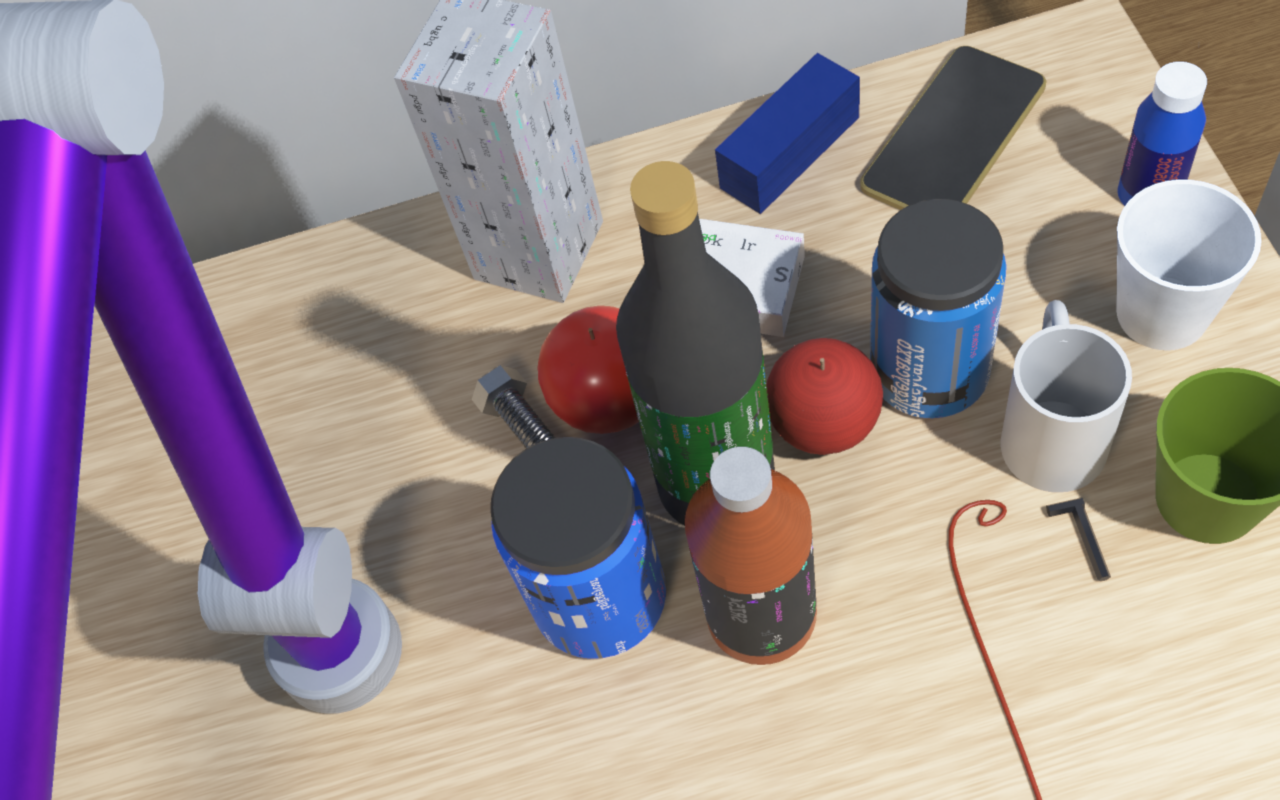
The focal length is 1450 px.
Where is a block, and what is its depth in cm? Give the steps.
Position in the image: (788, 133)
Opposite edges: (727, 192), (850, 72)
Apparent size = √((850 - 727)² + (192 - 72)²) = 172 px
Physical size ≈ 12.1 cm
Depth = focal length × physical size / apparent size = 1450 × 12.1 / 172 = 102.0 cm
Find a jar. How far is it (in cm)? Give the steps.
Position in the image: (936, 306)
Opposite edges: (871, 307), (1000, 309)
Apparent size = √((1000 - 871)² + (309 - 307)²) = 129 px
Physical size ≈ 7.4 cm
Depth = focal length × physical size / apparent size = 1450 × 7.4 / 129 = 83.2 cm
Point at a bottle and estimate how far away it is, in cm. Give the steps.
Position in the image: (753, 558)
Opposite edges: (692, 560), (812, 551)
Apparent size = √((812 - 692)² + (560 - 551)²) = 120 px
Physical size ≈ 6.3 cm
Depth = focal length × physical size / apparent size = 1450 × 6.3 / 120 = 76.1 cm
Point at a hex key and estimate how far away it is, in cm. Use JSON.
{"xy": [1084, 532], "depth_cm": 87.2}
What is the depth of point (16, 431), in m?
0.559
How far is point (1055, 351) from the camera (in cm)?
86.9
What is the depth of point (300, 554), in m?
0.774
